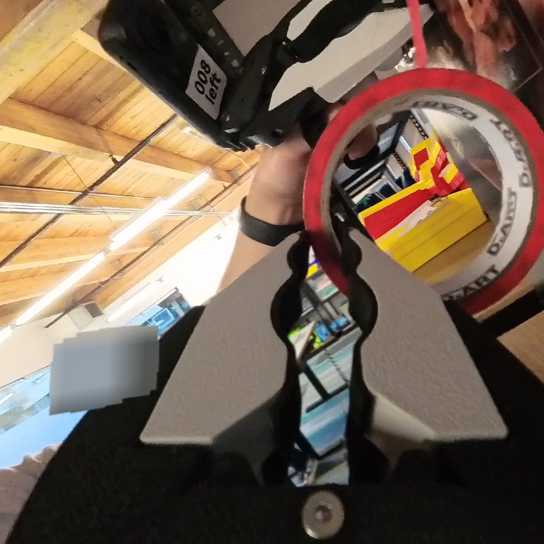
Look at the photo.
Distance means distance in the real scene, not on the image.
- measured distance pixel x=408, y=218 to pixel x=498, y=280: 131.1cm
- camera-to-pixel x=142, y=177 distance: 485.7cm
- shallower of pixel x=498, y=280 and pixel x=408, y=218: pixel x=498, y=280
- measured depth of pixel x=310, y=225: 13.9cm
